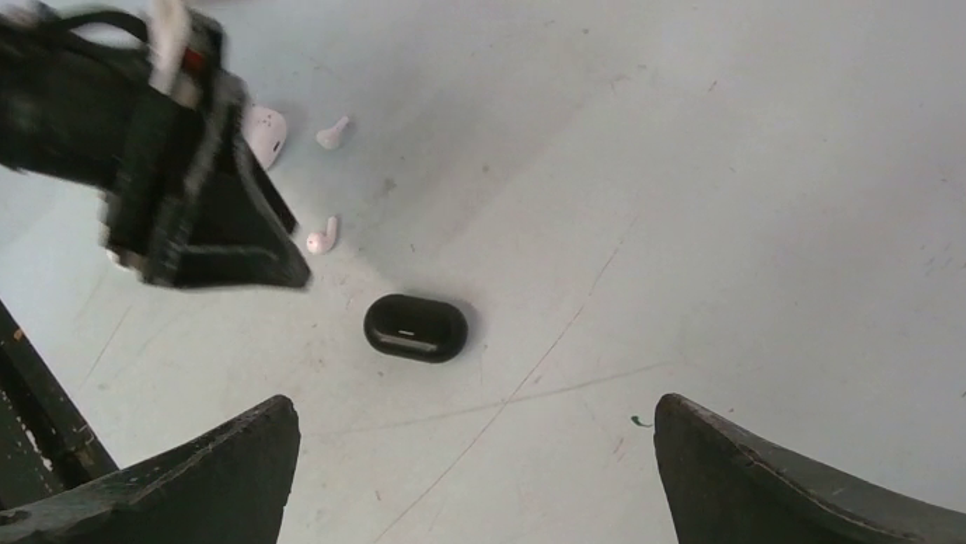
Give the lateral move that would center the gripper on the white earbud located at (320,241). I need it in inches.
Best guess: 4.2 inches left.
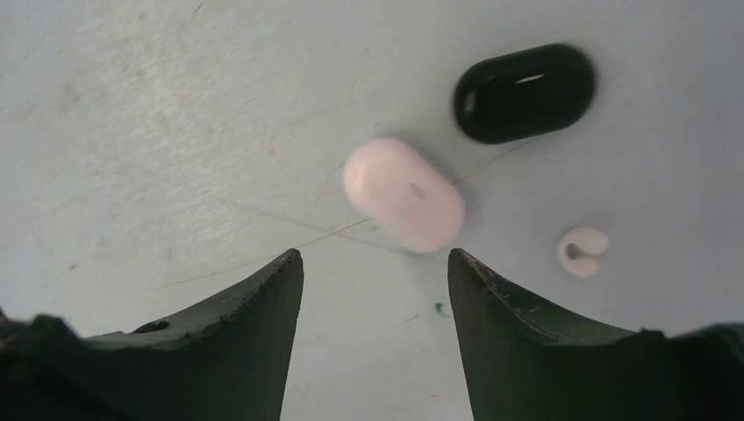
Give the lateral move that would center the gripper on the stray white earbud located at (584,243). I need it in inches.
Best guess: 4.6 inches right.
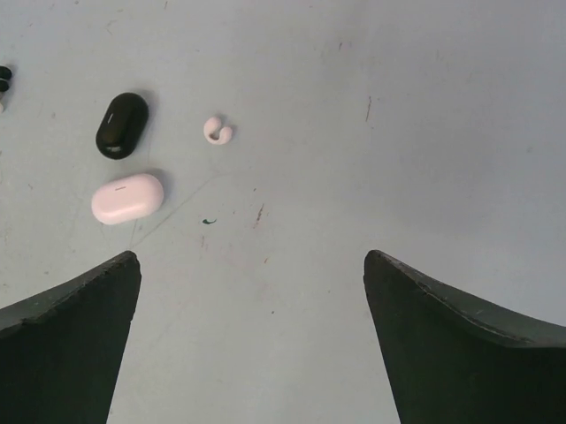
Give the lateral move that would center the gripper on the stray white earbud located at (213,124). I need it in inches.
Best guess: 1.4 inches left.
